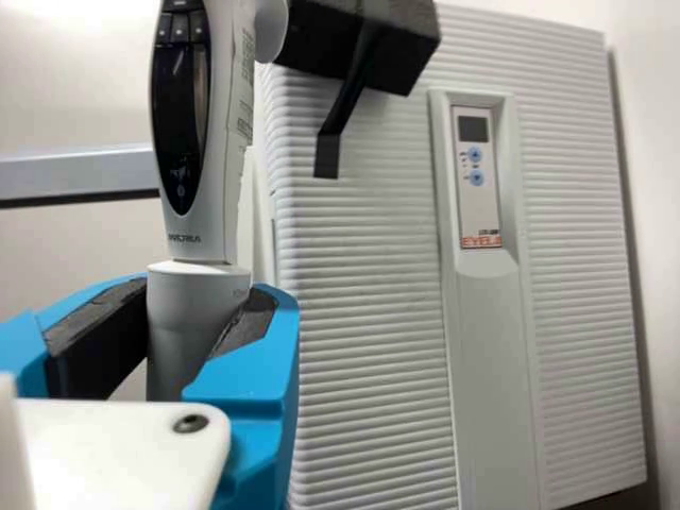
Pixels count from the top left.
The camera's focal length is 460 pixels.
distance camera the pipette located at (200, 139)
Give it in inches. Answer in a sentence. -> The depth at the pipette located at (200, 139) is 4.5 inches.
Q: distance between the spot at (216, 41) and the pipette located at (200, 139), in inches? Answer in a sentence. -> distance from the spot at (216, 41) to the pipette located at (200, 139) is roughly 0.9 inches
What's the distance to the spot at (216, 41) from the camera position, in inches? Answer in a sentence. -> Along the camera's viewing axis, the spot at (216, 41) is 4.4 inches out.
Guess how far the spot at (363, 186) is from the lens. Give it in inches. Answer in a sentence. -> From the viewpoint of this photo, the spot at (363, 186) is 14.0 inches away.
Relative to the spot at (222, 283), how far back does the spot at (397, 366) sit, in inches? Answer in a sentence. -> The depth offset of the spot at (397, 366) relative to the spot at (222, 283) is 9.5 inches.
